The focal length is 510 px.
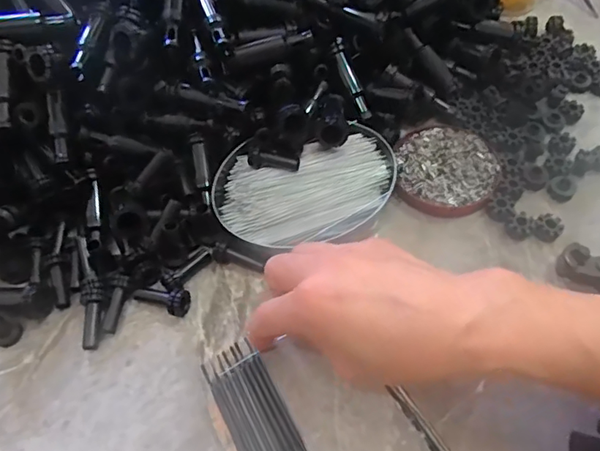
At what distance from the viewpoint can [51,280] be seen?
35.0 cm

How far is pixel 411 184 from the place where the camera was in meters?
0.382

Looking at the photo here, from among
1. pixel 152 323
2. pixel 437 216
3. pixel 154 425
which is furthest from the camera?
pixel 437 216

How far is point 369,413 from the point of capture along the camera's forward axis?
1.008ft

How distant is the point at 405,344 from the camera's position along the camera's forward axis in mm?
245

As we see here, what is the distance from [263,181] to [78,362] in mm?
175

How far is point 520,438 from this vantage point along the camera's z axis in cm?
29.7

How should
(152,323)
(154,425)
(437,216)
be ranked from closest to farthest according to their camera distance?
(154,425) < (152,323) < (437,216)

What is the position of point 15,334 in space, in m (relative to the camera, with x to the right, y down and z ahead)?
(-0.188, 0.072, 0.337)

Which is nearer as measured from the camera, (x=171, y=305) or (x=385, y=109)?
(x=171, y=305)

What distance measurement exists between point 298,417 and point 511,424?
0.125m

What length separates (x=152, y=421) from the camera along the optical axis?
0.309m

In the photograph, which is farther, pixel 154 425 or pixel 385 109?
pixel 385 109

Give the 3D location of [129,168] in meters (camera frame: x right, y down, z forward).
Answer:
(-0.127, -0.043, 0.382)

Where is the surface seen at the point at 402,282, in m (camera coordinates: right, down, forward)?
(0.053, 0.029, 0.260)

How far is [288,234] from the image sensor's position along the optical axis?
0.356 m

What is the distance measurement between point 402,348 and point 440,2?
0.302 metres

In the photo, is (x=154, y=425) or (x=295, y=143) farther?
(x=295, y=143)

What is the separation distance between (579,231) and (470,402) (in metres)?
0.156

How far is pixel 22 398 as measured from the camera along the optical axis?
319 mm

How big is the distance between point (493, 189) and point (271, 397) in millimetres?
219

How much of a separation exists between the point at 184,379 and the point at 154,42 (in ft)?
0.758

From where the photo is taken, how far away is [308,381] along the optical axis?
0.317 metres
